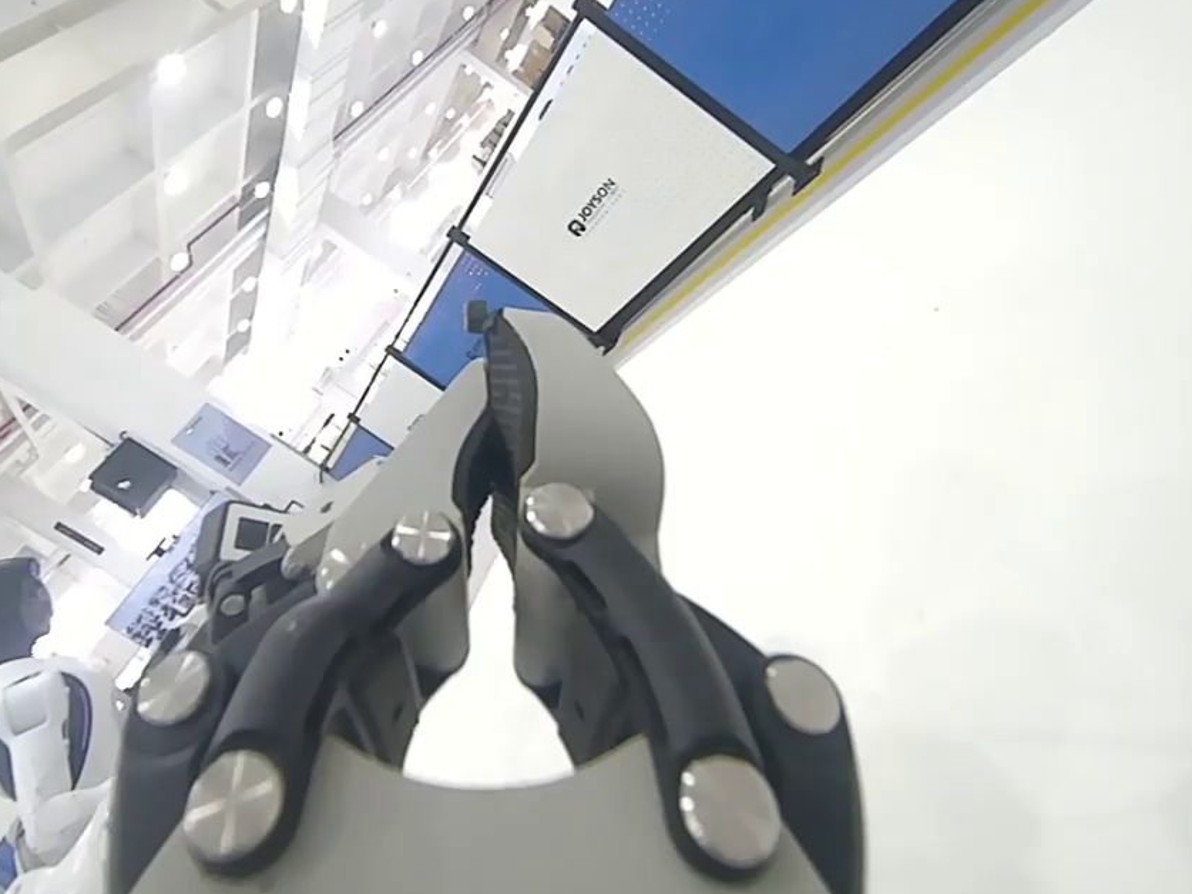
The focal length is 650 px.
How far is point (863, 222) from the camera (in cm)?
46.8
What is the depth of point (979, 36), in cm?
175.2
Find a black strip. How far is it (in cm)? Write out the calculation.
Location: (591, 9)
Opposite edges: (577, 2), (799, 170)
Size in the image = sqrt((799 - 577)^2 + (170 - 2)^2) = 278 px
Physical size: about 98.4 cm
Depth = focal length * physical size / size in the image = 650 * 98.4 / 278 = 230.1 cm
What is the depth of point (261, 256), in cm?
785.7
